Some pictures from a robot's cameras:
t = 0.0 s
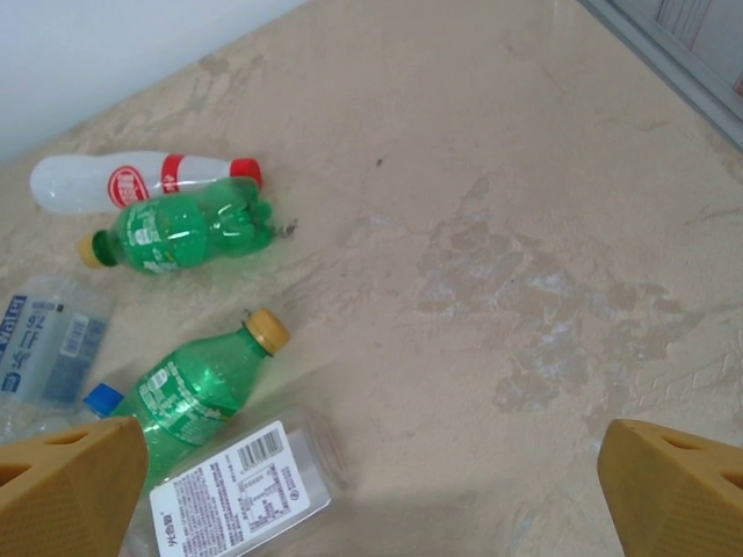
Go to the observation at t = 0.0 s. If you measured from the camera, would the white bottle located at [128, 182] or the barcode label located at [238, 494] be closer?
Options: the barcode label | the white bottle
the barcode label
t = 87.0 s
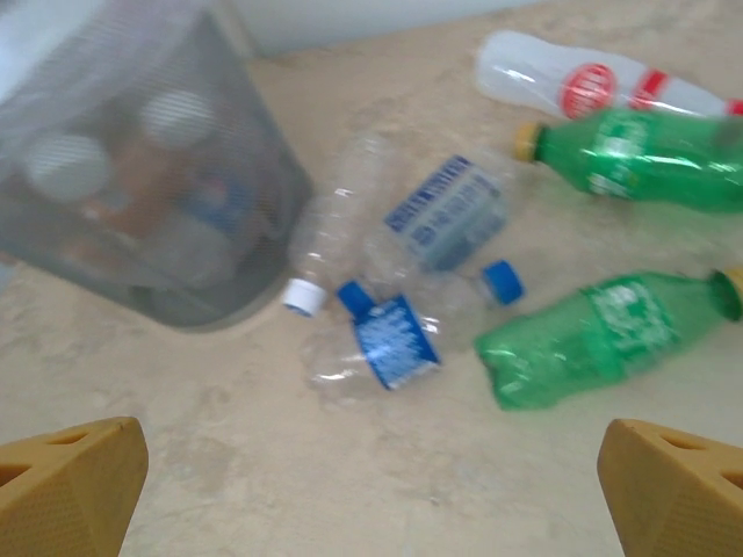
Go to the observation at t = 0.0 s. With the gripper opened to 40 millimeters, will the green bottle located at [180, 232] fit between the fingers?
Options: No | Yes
No
